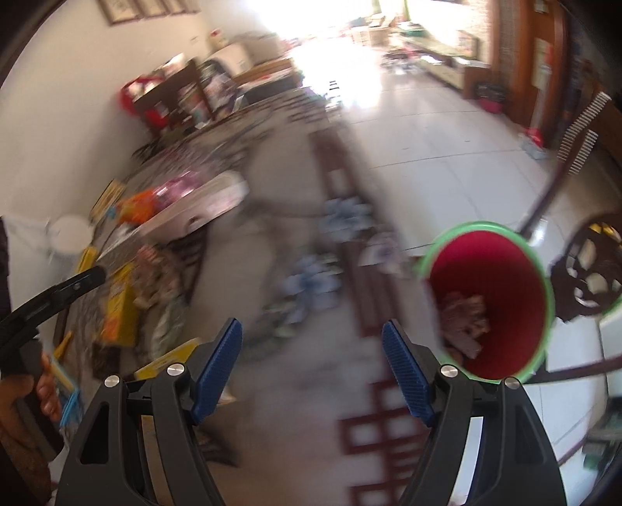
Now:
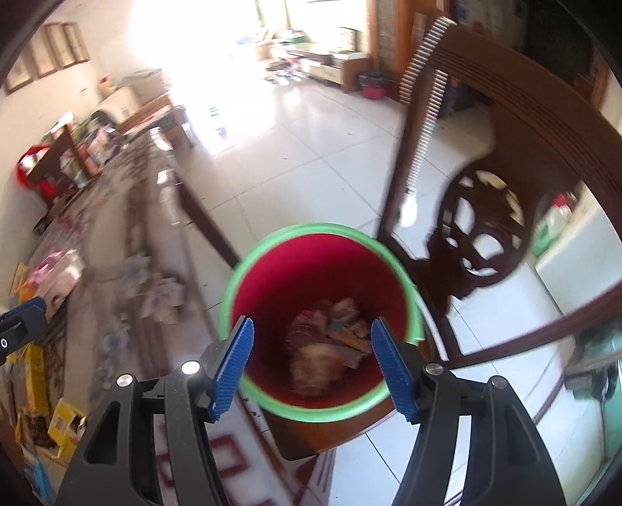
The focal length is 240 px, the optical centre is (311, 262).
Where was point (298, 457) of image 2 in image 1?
hidden
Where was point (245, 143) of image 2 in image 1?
[365, 123]
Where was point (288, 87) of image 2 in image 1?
[404, 79]
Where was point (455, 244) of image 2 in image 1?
[574, 274]
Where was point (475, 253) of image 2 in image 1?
[586, 287]
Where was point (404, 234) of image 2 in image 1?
hidden
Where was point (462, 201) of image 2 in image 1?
[588, 241]
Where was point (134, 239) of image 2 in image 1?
[336, 183]
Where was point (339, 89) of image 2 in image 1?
[457, 93]
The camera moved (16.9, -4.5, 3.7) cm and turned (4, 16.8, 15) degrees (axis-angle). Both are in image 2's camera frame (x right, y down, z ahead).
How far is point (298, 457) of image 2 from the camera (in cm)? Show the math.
Match in image 1: hidden, so can't triangulate
Estimated depth ≈ 37.7 cm
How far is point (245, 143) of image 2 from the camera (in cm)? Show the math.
Match in image 1: (365, 123)
Lens distortion: too large to triangulate
Estimated depth ≈ 165.8 cm
